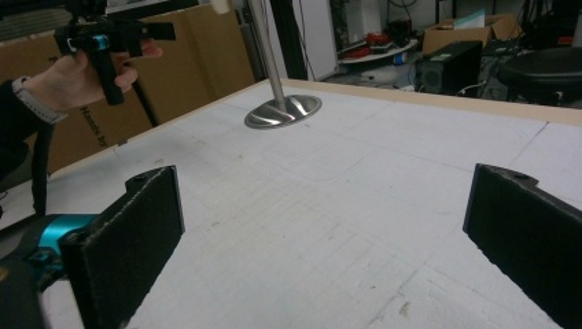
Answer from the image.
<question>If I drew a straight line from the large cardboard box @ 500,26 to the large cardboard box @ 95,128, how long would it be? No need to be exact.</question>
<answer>Roughly 112 inches</answer>
